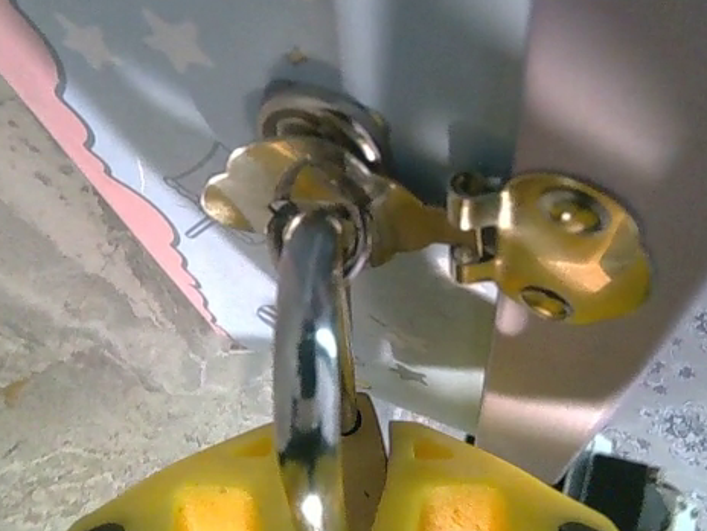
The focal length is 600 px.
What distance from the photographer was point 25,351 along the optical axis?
9.3cm

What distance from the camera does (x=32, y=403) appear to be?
0.099m

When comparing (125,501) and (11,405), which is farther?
(11,405)

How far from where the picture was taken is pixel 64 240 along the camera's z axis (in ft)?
0.304

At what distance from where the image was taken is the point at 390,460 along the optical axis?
79 mm

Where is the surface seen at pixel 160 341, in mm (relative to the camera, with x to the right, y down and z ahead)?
(-41, 16, 126)

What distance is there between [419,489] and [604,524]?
0.065ft

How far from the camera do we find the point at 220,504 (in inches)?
2.83

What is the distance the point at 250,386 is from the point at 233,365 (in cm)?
1.7

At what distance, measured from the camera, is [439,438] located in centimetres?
8.6

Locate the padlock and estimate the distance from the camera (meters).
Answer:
(308, 373), 0.057 meters

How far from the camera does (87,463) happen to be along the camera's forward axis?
11.8 cm

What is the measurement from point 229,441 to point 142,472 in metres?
0.066

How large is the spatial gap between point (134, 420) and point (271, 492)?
68 mm

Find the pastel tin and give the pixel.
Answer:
[215,51]

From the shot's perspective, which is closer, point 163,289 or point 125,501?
point 125,501

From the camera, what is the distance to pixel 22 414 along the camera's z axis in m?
0.097

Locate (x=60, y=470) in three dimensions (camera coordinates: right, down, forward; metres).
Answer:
(-0.055, 0.038, 0.111)

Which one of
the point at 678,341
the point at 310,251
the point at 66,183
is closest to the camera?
the point at 310,251
